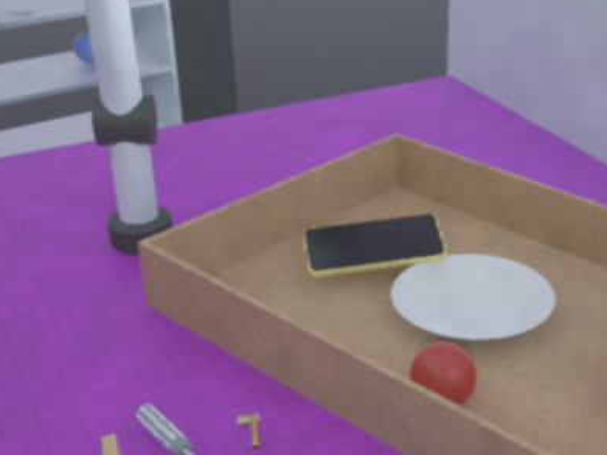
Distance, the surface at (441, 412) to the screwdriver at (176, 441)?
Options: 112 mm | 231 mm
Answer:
231 mm
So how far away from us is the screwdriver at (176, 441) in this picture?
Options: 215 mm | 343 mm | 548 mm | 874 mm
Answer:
874 mm
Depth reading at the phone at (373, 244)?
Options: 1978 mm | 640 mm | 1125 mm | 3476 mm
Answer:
1125 mm
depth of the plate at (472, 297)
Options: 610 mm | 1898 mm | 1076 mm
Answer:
1076 mm
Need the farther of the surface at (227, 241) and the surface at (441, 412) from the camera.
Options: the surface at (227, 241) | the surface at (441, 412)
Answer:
the surface at (227, 241)
